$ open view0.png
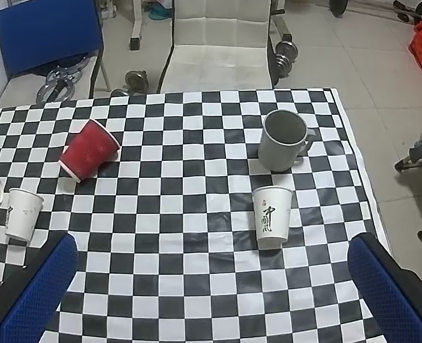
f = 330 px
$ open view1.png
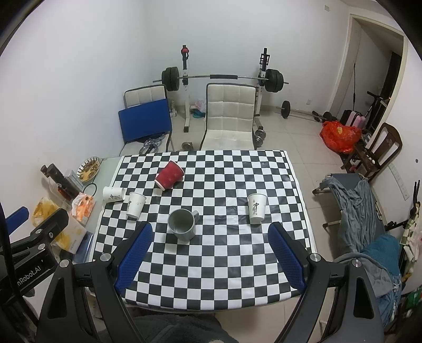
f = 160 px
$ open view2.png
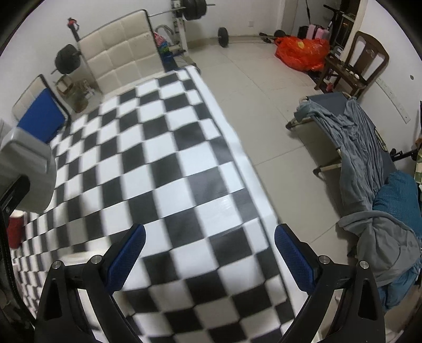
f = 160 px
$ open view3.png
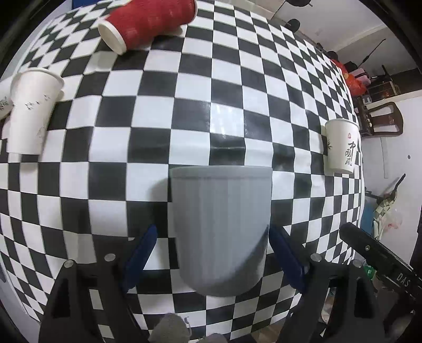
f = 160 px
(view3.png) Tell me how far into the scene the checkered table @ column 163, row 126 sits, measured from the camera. 16.3 cm
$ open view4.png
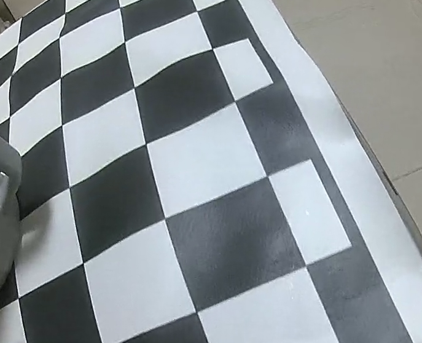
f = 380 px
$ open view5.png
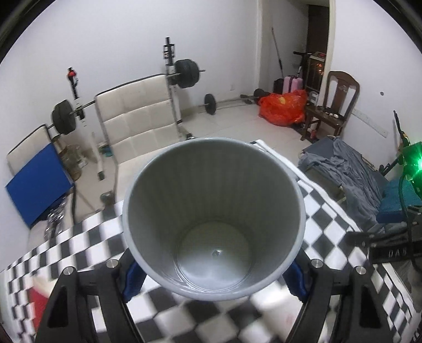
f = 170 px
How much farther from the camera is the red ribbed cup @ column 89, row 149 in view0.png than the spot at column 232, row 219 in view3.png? 50.2 cm
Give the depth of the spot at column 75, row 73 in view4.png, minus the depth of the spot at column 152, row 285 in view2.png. 5.6 cm
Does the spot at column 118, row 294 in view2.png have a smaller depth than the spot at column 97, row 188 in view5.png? yes
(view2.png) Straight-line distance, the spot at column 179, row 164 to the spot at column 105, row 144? 14.7 cm
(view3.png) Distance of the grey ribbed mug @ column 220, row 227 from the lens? 9.8 cm
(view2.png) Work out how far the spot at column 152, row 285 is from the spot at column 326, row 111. 115.3 cm
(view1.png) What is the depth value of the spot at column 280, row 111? 242.1 cm
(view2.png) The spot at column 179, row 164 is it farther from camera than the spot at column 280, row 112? no
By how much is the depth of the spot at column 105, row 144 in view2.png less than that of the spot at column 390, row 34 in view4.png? 83.3 cm
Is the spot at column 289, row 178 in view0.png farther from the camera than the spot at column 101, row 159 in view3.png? yes
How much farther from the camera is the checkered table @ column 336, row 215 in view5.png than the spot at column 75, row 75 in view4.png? 4.0 cm
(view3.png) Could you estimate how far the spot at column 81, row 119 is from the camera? 13.1 cm
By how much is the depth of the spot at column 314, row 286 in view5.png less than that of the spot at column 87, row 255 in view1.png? 42.2 cm
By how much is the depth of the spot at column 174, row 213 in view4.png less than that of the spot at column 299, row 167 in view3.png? 6.9 cm
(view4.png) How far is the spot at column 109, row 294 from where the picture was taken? 14.8 cm
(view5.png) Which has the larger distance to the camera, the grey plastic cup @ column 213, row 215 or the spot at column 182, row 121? the spot at column 182, row 121
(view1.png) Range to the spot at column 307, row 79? 189.9 cm
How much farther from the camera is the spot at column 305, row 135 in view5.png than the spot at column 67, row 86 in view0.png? 63.0 cm
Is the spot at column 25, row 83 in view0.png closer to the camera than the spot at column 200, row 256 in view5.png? no
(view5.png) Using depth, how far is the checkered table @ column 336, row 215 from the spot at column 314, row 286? 27.9 cm
